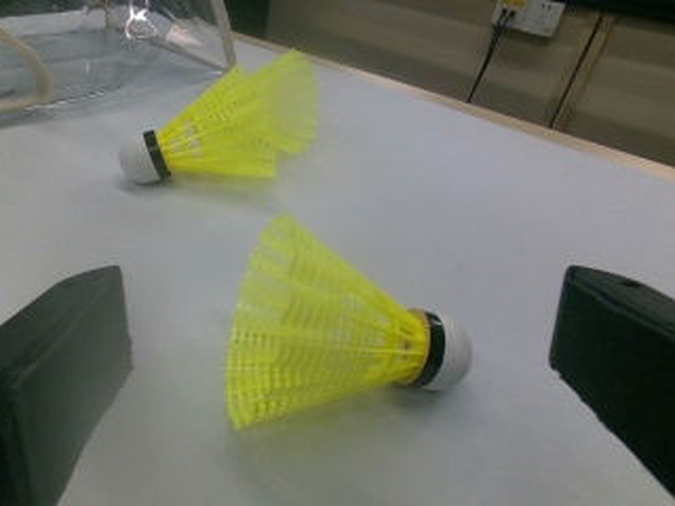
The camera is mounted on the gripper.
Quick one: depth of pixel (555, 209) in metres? 0.295
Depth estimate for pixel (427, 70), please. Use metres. 1.523
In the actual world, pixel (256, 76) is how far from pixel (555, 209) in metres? 0.200
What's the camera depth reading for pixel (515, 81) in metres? 1.414
